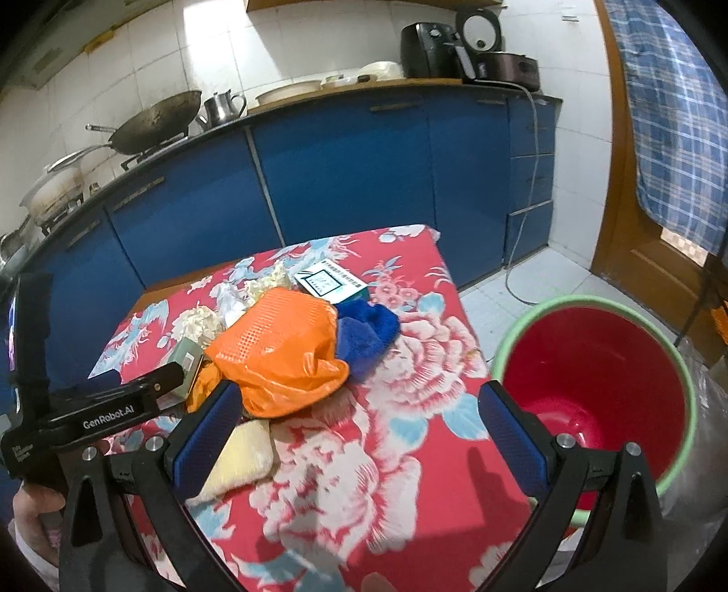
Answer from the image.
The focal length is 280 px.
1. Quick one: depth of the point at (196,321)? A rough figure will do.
roughly 0.25 m
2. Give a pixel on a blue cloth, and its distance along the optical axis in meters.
(364,332), 0.22 m
